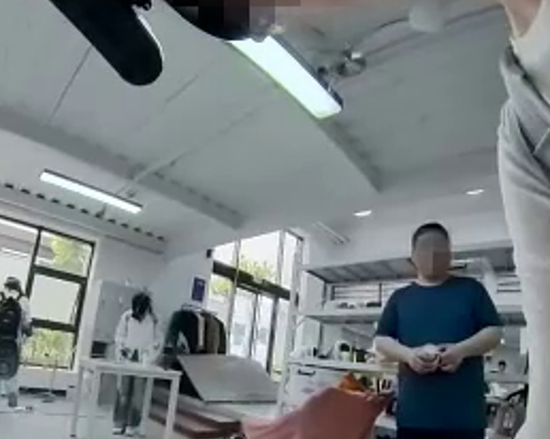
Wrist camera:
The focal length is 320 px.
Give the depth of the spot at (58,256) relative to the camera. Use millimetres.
Roughly 4306 mm.
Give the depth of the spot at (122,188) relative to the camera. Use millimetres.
Roughly 3869 mm.
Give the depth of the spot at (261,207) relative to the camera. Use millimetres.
Roughly 4321 mm.
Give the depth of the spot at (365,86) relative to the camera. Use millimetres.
Roughly 2422 mm.
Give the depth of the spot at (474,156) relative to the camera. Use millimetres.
Roughly 2882 mm.
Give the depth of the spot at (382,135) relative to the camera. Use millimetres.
Roughly 2891 mm.
